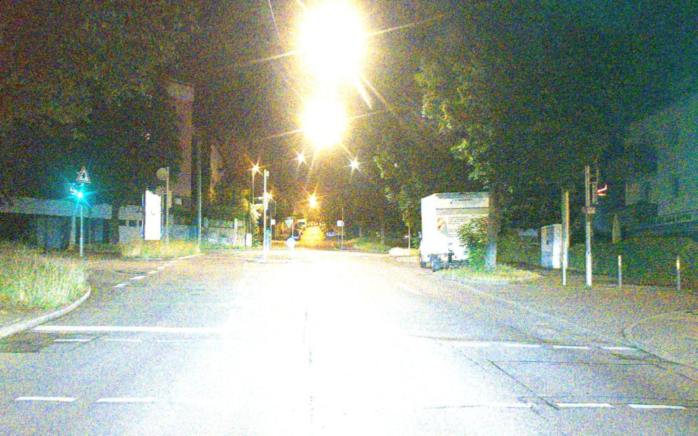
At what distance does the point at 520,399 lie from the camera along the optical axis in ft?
25.2

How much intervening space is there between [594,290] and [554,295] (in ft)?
6.65

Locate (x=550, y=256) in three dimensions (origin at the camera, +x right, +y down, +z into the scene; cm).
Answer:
(822, 151, 3312)

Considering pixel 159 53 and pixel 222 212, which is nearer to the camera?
pixel 159 53

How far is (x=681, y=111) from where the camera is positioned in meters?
41.6

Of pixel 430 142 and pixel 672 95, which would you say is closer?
pixel 430 142

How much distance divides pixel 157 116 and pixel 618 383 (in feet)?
148

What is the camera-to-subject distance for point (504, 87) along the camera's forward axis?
994 inches

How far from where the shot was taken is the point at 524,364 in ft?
31.2

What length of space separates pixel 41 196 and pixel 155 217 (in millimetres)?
9795

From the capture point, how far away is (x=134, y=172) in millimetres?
47715

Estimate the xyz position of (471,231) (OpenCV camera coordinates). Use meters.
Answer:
(4.80, 0.50, 31.74)

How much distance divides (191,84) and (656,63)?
51929 millimetres

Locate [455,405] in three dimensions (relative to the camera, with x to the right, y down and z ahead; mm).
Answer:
(966, 1624, 7335)

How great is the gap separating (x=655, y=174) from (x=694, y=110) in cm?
540

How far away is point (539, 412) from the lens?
23.2 feet

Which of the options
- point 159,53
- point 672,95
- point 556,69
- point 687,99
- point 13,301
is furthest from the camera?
point 672,95

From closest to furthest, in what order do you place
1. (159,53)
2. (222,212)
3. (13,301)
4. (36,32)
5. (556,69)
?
(13,301)
(36,32)
(159,53)
(556,69)
(222,212)

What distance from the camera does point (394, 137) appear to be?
43559 millimetres

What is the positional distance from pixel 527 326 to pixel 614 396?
20.7ft

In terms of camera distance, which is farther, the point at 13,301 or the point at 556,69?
the point at 556,69

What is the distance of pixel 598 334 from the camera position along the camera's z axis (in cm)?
1299

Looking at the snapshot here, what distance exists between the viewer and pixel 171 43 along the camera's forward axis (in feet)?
64.9
